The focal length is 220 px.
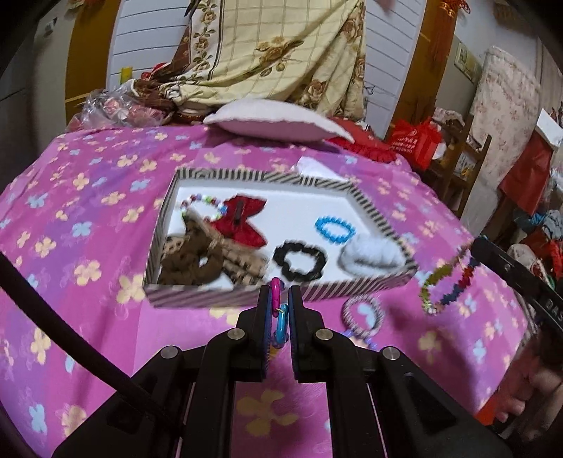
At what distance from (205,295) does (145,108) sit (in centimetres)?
85.2

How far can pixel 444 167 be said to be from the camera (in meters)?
1.007

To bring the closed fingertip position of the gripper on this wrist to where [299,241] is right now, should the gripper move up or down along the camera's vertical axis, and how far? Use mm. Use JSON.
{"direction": "up", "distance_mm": 28}

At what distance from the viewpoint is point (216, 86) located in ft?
2.463

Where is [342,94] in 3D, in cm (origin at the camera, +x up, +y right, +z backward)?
(71.3, 30.3, -88.7)

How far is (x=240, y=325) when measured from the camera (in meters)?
0.089

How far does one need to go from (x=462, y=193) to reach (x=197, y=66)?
1.768m

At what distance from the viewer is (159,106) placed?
0.646 meters

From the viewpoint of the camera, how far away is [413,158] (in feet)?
3.378

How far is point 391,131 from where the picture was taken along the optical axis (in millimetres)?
1221

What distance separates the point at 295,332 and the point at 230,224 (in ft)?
0.681

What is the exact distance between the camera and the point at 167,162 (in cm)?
39.6

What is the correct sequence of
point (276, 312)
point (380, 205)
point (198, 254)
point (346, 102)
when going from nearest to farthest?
point (276, 312) → point (198, 254) → point (380, 205) → point (346, 102)

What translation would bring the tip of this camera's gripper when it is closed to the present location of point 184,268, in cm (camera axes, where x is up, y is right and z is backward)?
(0.4, -9.4, -6.4)

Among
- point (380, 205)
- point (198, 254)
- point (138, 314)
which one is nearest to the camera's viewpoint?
point (138, 314)

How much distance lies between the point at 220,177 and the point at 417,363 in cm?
39.3

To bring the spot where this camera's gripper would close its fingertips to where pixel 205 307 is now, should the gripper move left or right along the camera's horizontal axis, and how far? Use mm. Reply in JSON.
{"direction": "left", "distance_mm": 73}

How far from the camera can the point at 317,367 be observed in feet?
0.214

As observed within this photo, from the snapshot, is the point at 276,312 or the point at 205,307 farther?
the point at 205,307

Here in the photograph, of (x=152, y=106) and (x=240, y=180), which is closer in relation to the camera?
(x=240, y=180)

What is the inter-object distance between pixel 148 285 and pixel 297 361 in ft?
0.489

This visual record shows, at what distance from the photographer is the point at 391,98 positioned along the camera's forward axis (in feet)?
3.489

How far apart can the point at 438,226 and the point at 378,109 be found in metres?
1.040

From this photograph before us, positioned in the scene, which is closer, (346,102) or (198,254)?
(198,254)

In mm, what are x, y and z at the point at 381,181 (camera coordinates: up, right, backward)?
(167, 301, -590)

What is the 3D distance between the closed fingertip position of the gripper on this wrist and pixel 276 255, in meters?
0.129

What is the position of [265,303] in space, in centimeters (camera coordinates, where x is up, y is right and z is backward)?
(-3.3, -0.8, -10.4)
